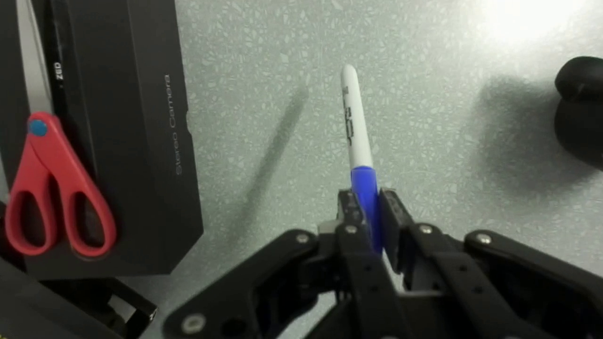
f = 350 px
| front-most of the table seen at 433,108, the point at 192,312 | The point at 192,312. |
